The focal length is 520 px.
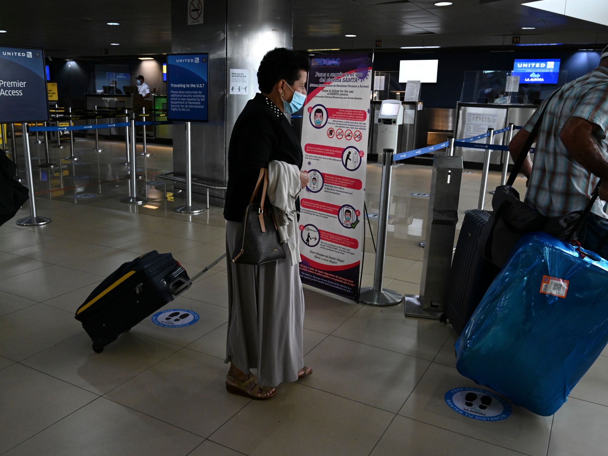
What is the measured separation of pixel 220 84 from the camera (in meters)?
6.91

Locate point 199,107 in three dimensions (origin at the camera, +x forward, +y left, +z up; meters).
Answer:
(6.57, 1.33, 1.54)

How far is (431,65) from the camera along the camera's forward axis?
47.3 feet

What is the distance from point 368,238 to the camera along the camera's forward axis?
5780 millimetres

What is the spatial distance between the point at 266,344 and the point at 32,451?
110 cm

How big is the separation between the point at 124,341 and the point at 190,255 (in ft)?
5.79

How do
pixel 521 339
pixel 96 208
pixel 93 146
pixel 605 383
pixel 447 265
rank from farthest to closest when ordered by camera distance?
1. pixel 93 146
2. pixel 96 208
3. pixel 447 265
4. pixel 605 383
5. pixel 521 339

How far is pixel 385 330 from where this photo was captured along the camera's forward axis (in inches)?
137

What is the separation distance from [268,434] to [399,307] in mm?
1821

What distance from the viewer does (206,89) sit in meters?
6.49

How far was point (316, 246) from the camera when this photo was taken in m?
4.00

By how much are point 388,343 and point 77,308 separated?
7.03 ft

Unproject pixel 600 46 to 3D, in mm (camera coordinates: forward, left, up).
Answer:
(12231, -6626, 4069)

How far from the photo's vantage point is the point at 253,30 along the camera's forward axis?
6.89 meters

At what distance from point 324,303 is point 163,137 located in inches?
503

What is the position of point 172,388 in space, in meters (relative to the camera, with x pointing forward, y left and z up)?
(2.64, 0.68, -0.83)

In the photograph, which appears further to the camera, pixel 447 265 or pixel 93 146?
pixel 93 146

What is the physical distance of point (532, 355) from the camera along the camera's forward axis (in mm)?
2375

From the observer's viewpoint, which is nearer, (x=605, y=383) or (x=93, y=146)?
(x=605, y=383)

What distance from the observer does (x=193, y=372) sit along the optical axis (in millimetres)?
2814

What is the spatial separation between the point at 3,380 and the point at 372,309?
239 centimetres

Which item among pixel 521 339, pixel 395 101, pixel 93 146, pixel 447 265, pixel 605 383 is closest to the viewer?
pixel 521 339

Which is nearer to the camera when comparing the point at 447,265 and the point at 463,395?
the point at 463,395
